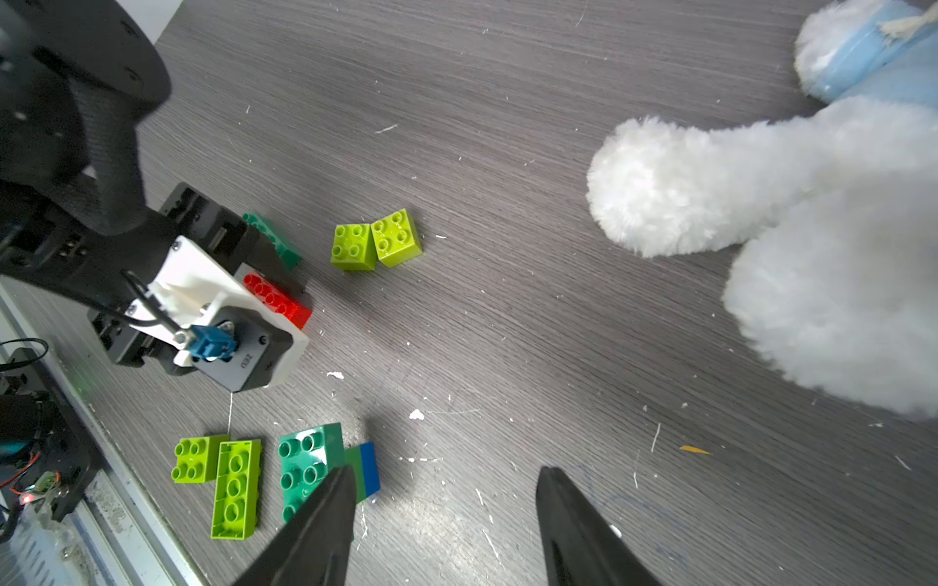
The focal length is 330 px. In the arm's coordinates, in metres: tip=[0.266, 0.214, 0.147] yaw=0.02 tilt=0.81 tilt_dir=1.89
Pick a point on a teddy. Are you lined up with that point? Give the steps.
Teddy: pixel (762, 203)
Spot straight below the gripper: (514, 439)
Gap right in the image ≈ 0.128 m
Gap up in the image ≈ 0.105 m
Image right, in the arm's axes = (cos(yaw), sin(yaw)) = (cos(0.02), sin(0.02)) = (1.000, 0.020)
Image up, in the arm's axes = (-sin(yaw), cos(yaw)) = (-0.020, 1.000)
Move = gap right * image right + gap up * image up = 0.128 * (1.000, 0.020) + 0.105 * (-0.020, 1.000) = (0.126, 0.108) m
Goal = tip + move = (0.266, 0.214) + (0.126, 0.108) = (0.392, 0.322) m
Distance to move = sqrt(0.126^2 + 0.108^2) = 0.166 m
Lined up (within 0.02 m)? 0.166 >= 0.02, so no
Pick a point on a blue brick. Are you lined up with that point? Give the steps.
Blue brick: pixel (370, 470)
Spot straight below the gripper: (514, 439)
Gap right in the image ≈ -0.099 m
Gap up in the image ≈ -0.022 m
Image right, in the arm's axes = (cos(yaw), sin(yaw)) = (cos(0.02), sin(0.02)) = (1.000, 0.020)
Image up, in the arm's axes = (-sin(yaw), cos(yaw)) = (-0.020, 1.000)
Move = gap right * image right + gap up * image up = -0.099 * (1.000, 0.020) + (-0.022) * (-0.020, 1.000) = (-0.099, -0.024) m
Goal = tip + move = (0.266, 0.214) + (-0.099, -0.024) = (0.167, 0.190) m
Distance to move = sqrt((-0.099)^2 + (-0.024)^2) = 0.102 m
Lined up (within 0.02 m)? 0.102 >= 0.02, so no
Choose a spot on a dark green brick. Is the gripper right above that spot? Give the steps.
Dark green brick: pixel (309, 467)
Spot straight below the gripper: (514, 439)
Gap right in the image ≈ -0.108 m
Gap up in the image ≈ -0.013 m
Image right, in the arm's axes = (cos(yaw), sin(yaw)) = (cos(0.02), sin(0.02)) = (1.000, 0.020)
Image up, in the arm's axes = (-sin(yaw), cos(yaw)) = (-0.020, 1.000)
Move = gap right * image right + gap up * image up = -0.108 * (1.000, 0.020) + (-0.013) * (-0.020, 1.000) = (-0.108, -0.015) m
Goal = tip + move = (0.266, 0.214) + (-0.108, -0.015) = (0.158, 0.199) m
Distance to move = sqrt((-0.108)^2 + (-0.015)^2) = 0.109 m
Lined up (within 0.02 m)? 0.109 >= 0.02, so no
